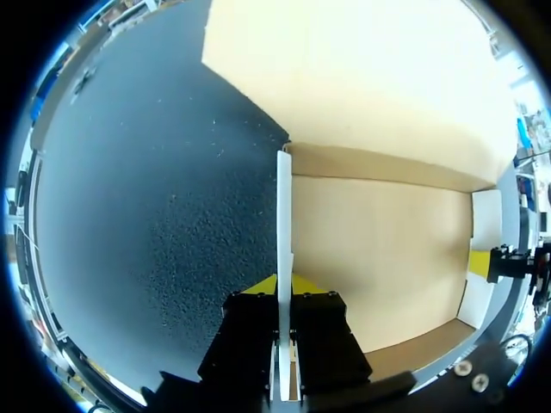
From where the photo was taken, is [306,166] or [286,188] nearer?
[286,188]

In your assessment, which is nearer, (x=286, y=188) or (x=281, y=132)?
(x=286, y=188)

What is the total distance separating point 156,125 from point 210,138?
0.187 ft

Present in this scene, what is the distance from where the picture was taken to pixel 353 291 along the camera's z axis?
0.115 meters

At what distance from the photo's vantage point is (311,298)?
7.8 centimetres

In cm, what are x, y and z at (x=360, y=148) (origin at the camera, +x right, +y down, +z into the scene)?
(5.3, -4.5, 11.2)

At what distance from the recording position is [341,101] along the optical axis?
113mm

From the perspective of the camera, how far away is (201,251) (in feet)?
0.341

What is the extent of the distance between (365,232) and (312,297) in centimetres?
6.3

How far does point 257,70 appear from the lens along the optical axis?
11.2 cm

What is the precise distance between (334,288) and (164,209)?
129 millimetres

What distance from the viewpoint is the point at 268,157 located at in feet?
0.355

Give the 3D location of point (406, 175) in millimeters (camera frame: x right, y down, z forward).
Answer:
(95, -29, 115)

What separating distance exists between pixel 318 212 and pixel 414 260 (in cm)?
9.3

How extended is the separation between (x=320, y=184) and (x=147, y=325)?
0.183 m

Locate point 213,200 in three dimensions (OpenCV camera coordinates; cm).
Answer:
(-4.4, -0.7, 10.6)

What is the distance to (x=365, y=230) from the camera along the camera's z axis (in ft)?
0.384

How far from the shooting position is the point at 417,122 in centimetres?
11.7

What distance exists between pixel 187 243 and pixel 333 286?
10.2cm

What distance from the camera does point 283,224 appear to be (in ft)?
0.272

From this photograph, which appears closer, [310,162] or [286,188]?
[286,188]
